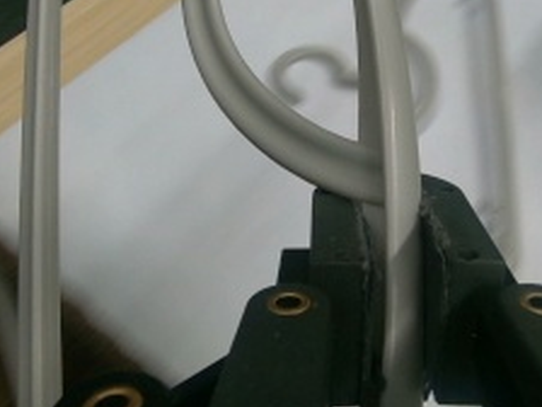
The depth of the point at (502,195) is 380mm.
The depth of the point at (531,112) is 416mm.
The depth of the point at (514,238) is 362mm.
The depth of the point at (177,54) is 458mm.
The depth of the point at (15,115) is 459mm.
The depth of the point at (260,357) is 63mm.
